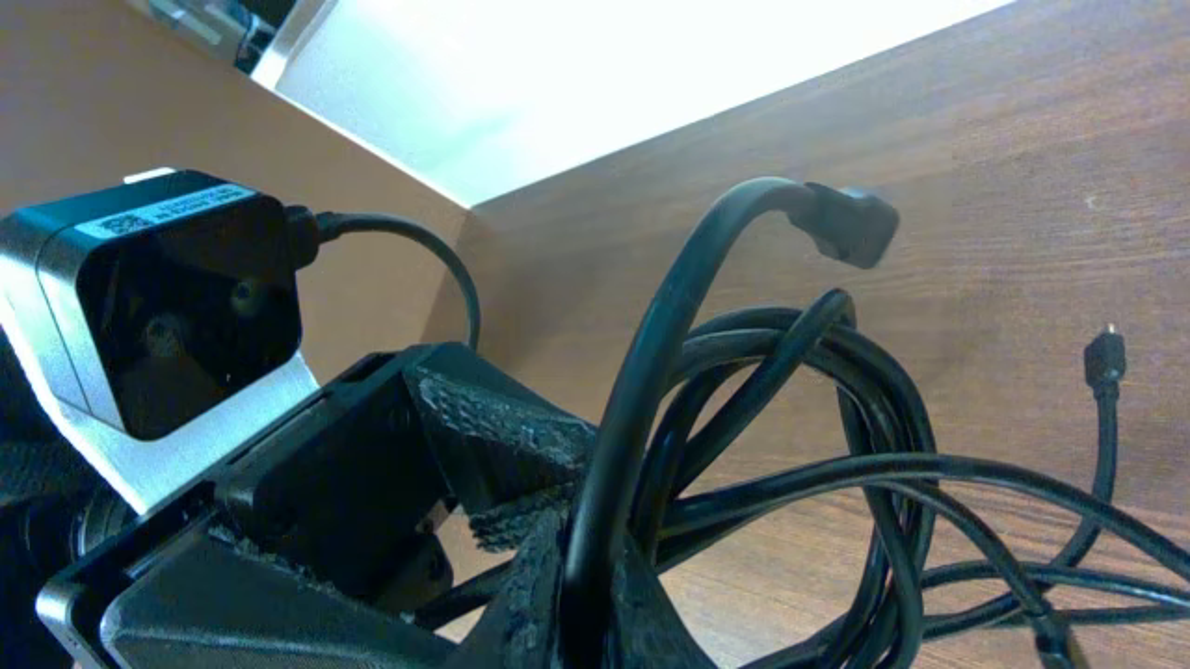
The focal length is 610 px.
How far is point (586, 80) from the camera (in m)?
0.70
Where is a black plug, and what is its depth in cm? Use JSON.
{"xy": [1105, 363], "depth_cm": 34.6}
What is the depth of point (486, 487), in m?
0.16
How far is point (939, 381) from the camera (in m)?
0.41
